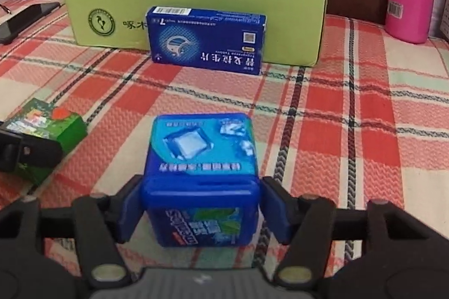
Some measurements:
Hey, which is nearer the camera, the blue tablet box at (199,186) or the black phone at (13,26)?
the blue tablet box
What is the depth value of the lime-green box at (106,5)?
315 mm
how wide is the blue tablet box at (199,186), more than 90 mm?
no
